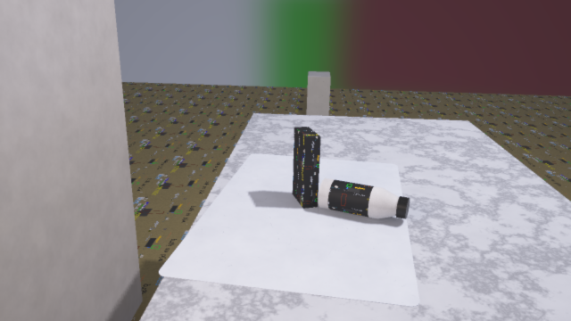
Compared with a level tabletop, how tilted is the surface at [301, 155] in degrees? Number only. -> 90
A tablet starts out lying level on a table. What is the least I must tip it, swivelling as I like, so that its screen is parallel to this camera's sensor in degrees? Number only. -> 71
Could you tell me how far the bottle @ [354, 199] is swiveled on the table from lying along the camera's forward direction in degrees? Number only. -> 67
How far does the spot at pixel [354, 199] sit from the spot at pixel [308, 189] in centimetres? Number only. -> 7
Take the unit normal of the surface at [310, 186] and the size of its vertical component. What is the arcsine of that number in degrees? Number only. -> 0
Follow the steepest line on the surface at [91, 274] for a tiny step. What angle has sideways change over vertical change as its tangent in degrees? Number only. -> 0
